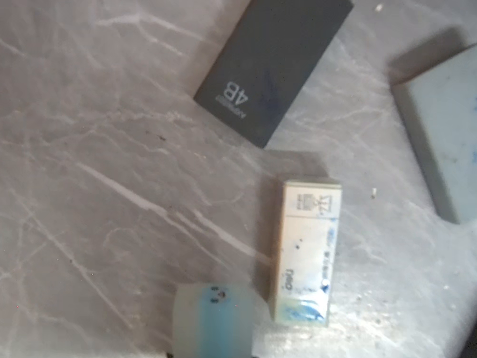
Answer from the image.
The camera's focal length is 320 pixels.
Query: If this photo is mirrored horizontally, which side of the pale blue eraser @ 453,102 will the dark eraser @ 295,14 be on, right or left?
Result: right
Query: An arrow drawn on the photo from the dark eraser @ 295,14 to the pale blue eraser @ 453,102 points which way horizontally, left or right?
Result: right
Query: Turn the image a quarter turn anticlockwise: which of the dark eraser @ 295,14 or the pale blue eraser @ 453,102 is then nearer the left-hand edge?
Result: the dark eraser
